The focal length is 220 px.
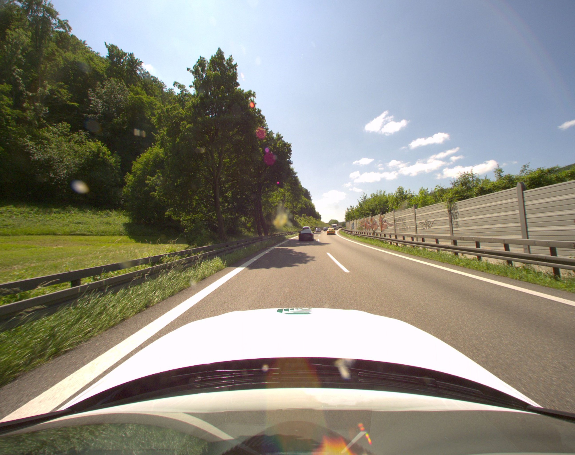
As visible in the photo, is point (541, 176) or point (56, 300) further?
point (541, 176)

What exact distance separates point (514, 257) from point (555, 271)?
92 cm

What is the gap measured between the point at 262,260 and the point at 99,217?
30.5m

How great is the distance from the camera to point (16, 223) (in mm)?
20809

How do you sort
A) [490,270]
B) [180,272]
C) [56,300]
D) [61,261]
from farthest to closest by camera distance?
[61,261]
[490,270]
[180,272]
[56,300]

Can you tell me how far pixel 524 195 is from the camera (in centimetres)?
844

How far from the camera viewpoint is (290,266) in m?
8.57

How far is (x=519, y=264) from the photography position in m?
7.65

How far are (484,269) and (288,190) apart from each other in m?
57.1

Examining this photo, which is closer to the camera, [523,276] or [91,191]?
[523,276]

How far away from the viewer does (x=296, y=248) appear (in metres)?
17.1

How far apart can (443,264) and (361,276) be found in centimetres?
479

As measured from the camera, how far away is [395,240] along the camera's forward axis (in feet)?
53.9

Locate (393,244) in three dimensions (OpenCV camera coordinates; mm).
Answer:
(8137, 1472, 17176)

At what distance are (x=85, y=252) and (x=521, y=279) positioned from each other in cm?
2474

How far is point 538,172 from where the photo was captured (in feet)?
35.7

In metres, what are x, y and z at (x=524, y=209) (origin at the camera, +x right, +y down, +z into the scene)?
(9.15, -0.66, 8.45)

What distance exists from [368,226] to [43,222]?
37.4 meters

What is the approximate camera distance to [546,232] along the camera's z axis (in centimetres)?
777

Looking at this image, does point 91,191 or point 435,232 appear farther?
point 91,191

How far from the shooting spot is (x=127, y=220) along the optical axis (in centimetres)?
3107

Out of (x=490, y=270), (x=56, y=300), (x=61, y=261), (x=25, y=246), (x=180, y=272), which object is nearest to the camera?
(x=56, y=300)

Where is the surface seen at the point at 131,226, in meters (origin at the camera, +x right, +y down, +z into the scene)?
(-20.70, -0.01, 27.89)
